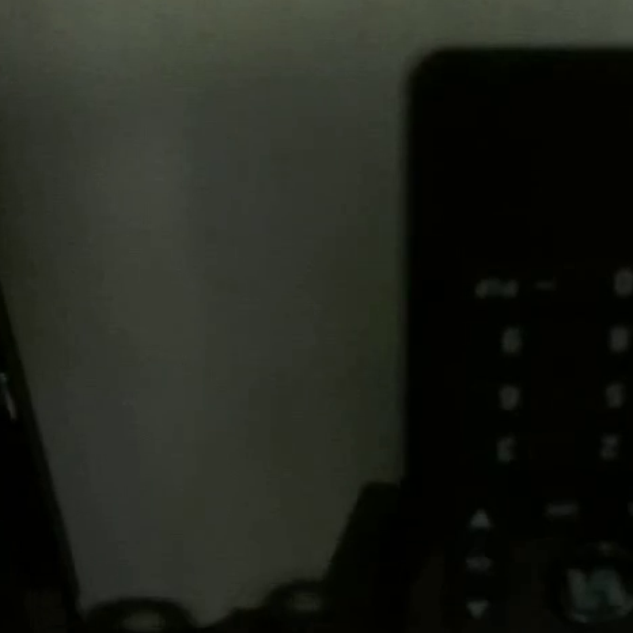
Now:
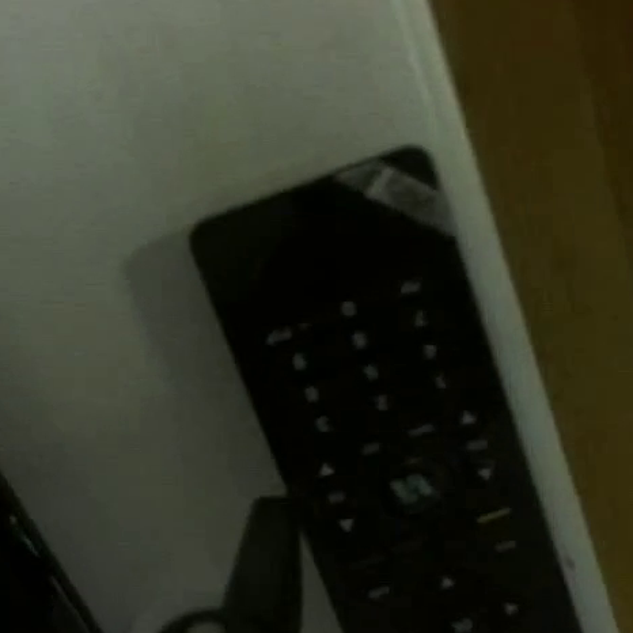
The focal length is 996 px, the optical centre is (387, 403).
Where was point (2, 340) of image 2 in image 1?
[94, 141]
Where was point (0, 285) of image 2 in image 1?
[118, 63]
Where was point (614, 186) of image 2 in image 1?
out of view
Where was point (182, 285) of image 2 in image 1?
[369, 149]
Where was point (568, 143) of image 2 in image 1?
out of view
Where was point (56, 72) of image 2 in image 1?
out of view
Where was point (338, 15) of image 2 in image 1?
out of view
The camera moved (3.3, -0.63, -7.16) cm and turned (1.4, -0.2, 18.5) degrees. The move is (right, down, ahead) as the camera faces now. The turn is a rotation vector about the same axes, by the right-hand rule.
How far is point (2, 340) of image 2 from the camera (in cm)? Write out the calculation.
In image 1: (94, 141)
Lens distortion: small
Without the rotation = (94, 141) rotated by (-1.4, 0.2, -18.5) degrees = (35, 272)
Parallax in y = 272 - 340 = -68 px
Pixels from centre = 272 - 403 = -131 px
Depth = (focal length * move down - pixels from centre * move ahead) / parallax = (996 * (-0.63) - (-131) * (-7.16)) / (-68) = (-627.48 - 937.96) / (-68) = -1565.44 / (-68) = 23.0 cm
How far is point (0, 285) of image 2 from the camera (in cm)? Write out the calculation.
In image 1: (118, 63)
Lens distortion: small
Without the rotation = (118, 63) rotated by (-1.4, 0.2, -18.5) degrees = (34, 191)
Parallax in y = 191 - 285 = -94 px
Pixels from centre = 191 - 403 = -212 px
Depth = (focal length * move down - pixels from centre * move ahead) / parallax = (996 * (-0.63) - (-212) * (-7.16)) / (-94) = (-627.48 - 1517.92) / (-94) = -2145.4 / (-94) = 22.8 cm
